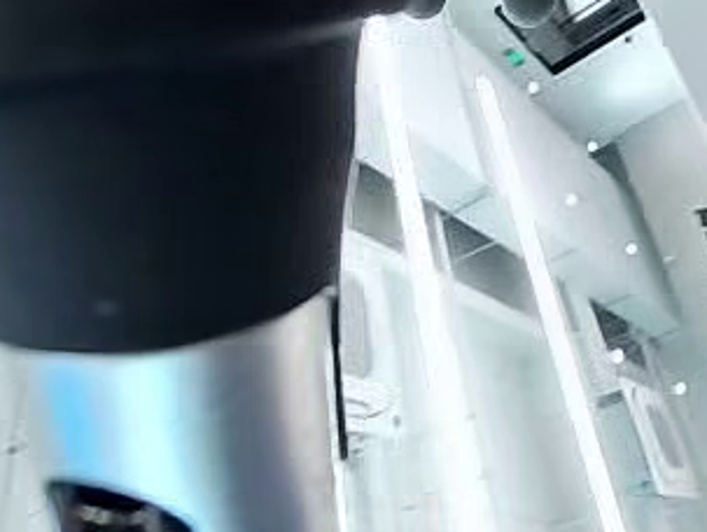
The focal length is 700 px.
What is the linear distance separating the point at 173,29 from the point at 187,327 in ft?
0.080

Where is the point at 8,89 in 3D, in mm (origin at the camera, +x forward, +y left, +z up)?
(57, 27, 14)

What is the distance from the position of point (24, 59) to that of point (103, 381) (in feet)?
0.086

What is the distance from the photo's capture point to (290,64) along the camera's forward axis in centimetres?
6.1

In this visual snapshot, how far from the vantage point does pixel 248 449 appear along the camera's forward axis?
6.2 centimetres

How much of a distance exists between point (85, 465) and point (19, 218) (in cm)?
2.2

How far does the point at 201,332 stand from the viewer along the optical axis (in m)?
0.059

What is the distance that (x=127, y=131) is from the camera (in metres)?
0.052

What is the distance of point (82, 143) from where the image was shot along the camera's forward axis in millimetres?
54

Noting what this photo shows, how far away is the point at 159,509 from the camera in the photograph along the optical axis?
6.5 centimetres

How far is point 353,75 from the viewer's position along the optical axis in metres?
0.071

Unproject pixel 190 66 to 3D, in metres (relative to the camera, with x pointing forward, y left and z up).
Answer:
(0.048, 0.011, 0.014)

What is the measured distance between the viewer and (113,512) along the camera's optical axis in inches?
2.64

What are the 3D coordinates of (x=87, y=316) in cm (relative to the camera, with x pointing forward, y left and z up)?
(6.0, 2.2, -0.4)

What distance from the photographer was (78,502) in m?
0.069

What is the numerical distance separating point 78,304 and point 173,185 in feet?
0.044
